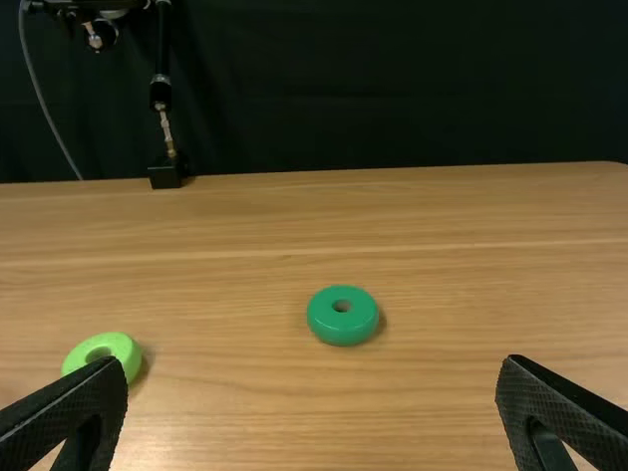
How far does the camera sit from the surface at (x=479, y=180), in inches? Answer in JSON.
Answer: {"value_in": 22.2}
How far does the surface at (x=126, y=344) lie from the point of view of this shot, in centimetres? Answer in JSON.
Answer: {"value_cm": 28.7}
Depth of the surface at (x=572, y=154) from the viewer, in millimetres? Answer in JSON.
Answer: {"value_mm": 700}
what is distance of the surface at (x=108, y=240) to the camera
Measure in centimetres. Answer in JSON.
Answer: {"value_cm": 46.0}
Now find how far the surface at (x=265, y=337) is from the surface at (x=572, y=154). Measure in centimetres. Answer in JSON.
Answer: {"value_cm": 67.6}
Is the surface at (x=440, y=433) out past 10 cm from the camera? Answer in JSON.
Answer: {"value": true}
